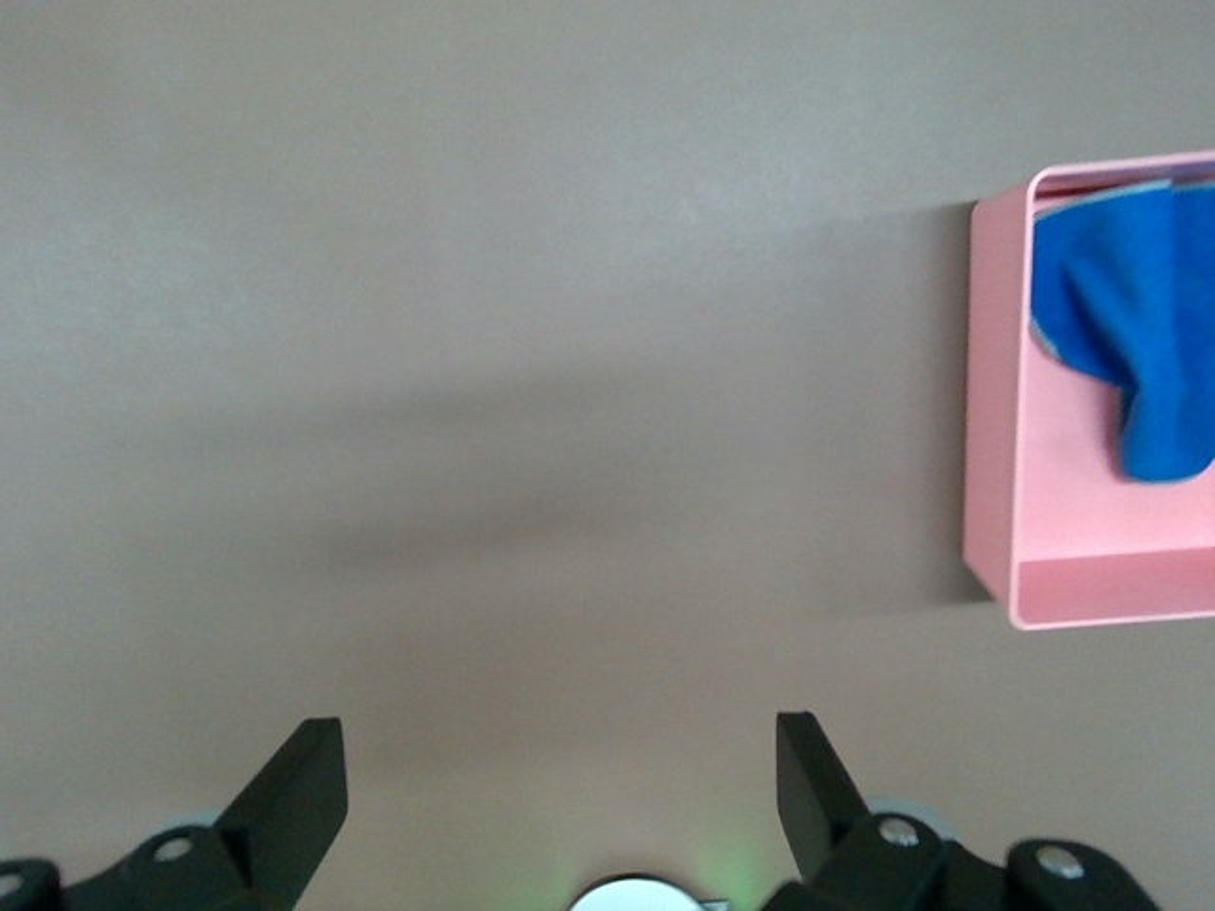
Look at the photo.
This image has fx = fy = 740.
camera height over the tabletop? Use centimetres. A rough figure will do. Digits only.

60

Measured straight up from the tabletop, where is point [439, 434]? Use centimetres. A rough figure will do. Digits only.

0

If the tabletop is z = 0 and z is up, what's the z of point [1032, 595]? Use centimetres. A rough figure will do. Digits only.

6

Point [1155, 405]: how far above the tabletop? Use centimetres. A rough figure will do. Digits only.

4

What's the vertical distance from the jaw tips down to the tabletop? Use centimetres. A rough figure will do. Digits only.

46

